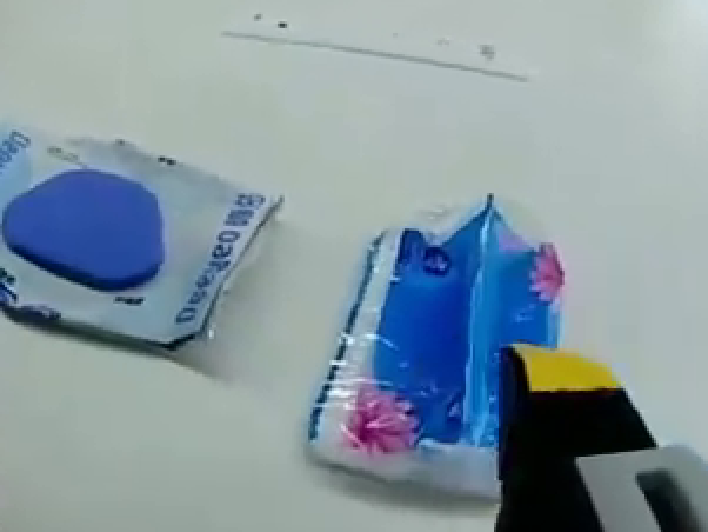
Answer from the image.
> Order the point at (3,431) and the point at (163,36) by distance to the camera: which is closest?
It looks like the point at (3,431) is nearer.
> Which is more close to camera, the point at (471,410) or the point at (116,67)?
The point at (471,410) is in front.
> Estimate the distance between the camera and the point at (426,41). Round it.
The point at (426,41) sits about 43 centimetres away.
